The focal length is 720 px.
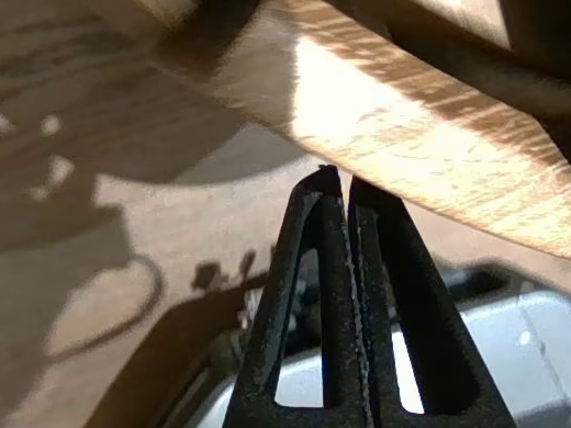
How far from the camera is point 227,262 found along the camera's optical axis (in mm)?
746

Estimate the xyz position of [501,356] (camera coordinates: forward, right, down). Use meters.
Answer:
(0.525, 0.159, 0.105)

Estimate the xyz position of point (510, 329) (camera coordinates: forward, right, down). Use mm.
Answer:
(522, 165, 85)

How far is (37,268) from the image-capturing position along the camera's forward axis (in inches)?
27.70

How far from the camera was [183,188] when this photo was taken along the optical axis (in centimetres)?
71.7

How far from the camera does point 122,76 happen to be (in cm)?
68.1

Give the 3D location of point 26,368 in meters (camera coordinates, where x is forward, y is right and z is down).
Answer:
(0.723, -0.262, 0.157)

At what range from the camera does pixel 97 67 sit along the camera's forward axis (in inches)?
26.56

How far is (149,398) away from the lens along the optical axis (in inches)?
29.87

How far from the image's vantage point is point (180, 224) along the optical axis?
725 millimetres

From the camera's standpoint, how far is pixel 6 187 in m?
0.680

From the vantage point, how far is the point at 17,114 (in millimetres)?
668

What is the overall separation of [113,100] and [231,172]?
0.134 m
